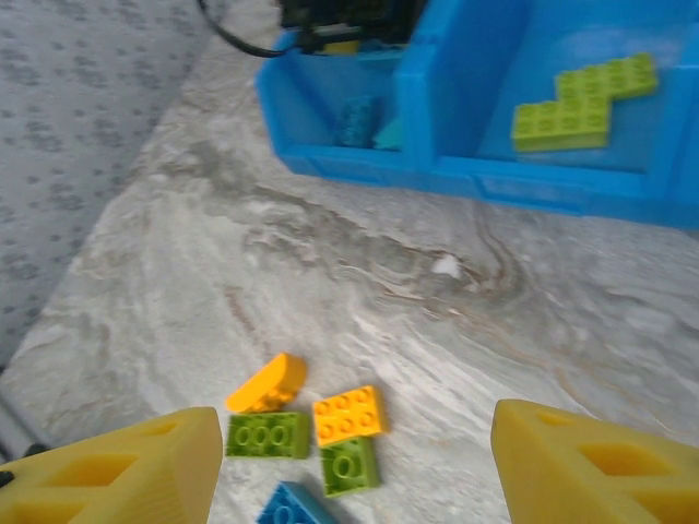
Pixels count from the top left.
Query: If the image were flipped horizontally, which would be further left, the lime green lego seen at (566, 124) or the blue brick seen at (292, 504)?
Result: the lime green lego
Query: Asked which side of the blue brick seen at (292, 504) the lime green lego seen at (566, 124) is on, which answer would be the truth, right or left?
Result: right
